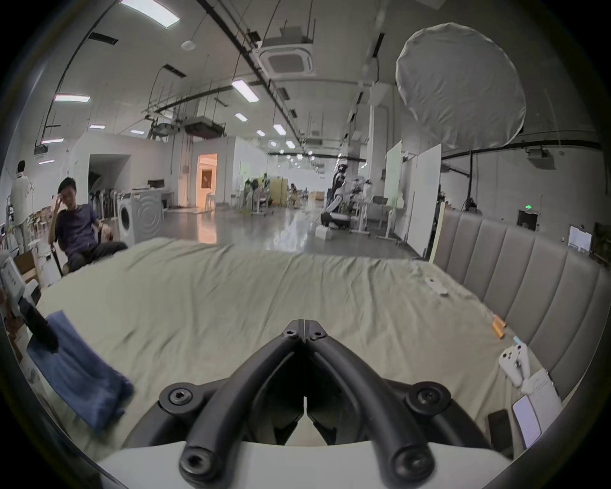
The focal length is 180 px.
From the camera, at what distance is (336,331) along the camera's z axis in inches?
17.30

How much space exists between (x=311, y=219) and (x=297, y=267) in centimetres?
455.4

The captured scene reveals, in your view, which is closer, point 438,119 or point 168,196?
point 438,119

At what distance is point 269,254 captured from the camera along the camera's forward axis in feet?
3.133

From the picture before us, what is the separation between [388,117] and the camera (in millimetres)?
4729

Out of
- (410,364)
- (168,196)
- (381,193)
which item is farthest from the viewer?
(168,196)

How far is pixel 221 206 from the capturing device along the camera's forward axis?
6.687 m

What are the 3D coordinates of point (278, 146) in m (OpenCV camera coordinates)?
(-1.203, -4.326, 7.170)

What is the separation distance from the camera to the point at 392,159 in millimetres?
3694

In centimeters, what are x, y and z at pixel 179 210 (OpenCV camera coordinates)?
(-481.5, -131.4, 573.3)

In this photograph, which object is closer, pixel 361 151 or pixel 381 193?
pixel 381 193

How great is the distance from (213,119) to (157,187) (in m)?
3.457

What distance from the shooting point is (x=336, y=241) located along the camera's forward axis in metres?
3.193

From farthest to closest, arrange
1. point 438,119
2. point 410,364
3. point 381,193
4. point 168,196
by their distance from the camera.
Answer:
point 168,196 → point 381,193 → point 438,119 → point 410,364

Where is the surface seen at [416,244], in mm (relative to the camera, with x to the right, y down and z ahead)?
(1901, -1, 2751)

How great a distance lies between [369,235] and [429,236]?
5.601ft

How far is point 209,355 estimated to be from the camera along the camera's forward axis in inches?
12.30

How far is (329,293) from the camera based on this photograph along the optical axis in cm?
62.2

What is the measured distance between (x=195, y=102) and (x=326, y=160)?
6.050 m

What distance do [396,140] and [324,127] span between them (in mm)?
3351

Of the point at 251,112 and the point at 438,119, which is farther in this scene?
the point at 251,112

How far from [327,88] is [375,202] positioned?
4.840 metres

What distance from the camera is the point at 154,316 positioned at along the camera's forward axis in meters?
0.374
